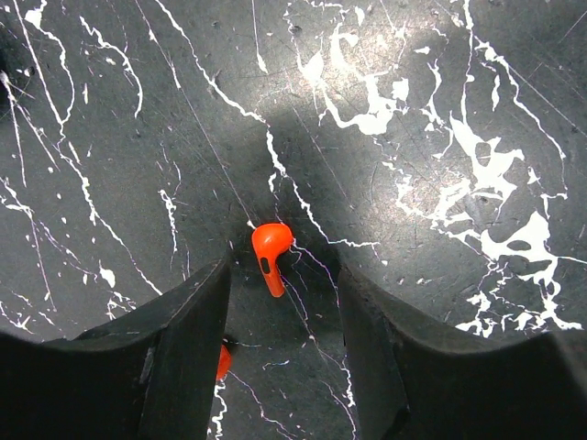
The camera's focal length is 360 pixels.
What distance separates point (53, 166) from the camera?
14.9 centimetres.
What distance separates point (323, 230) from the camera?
15.1 centimetres.
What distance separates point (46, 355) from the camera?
4.2 centimetres.
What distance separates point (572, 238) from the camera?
14.8 centimetres.
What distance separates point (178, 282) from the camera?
16.0 centimetres.
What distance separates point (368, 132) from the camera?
14.0 centimetres.
